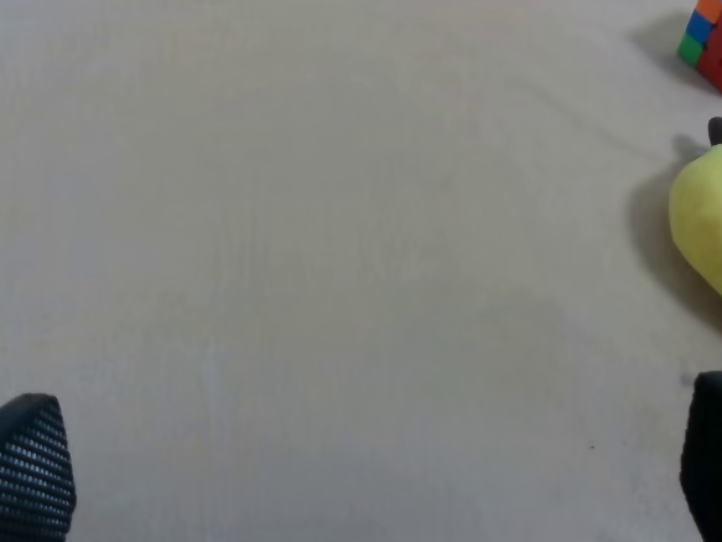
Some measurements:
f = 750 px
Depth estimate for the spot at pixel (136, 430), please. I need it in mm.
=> 377
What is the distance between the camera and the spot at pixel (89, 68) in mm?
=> 518
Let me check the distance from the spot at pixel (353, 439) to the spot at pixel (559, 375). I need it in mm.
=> 111
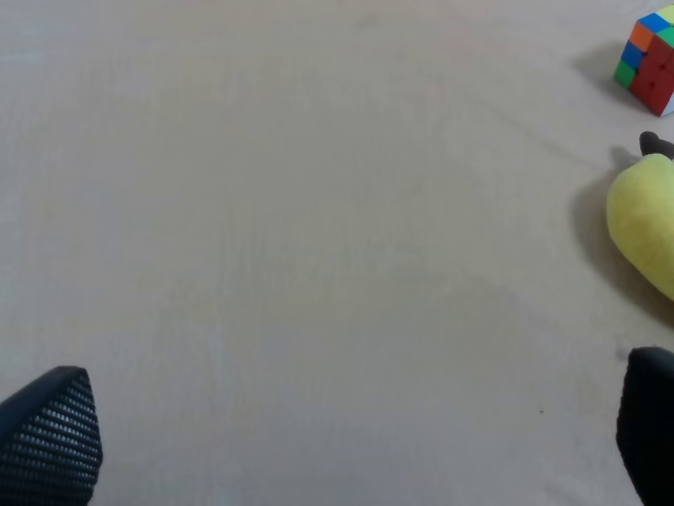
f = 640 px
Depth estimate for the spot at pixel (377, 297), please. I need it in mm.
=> 413
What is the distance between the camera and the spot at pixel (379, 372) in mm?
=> 384
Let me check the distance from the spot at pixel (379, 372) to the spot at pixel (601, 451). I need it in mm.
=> 129
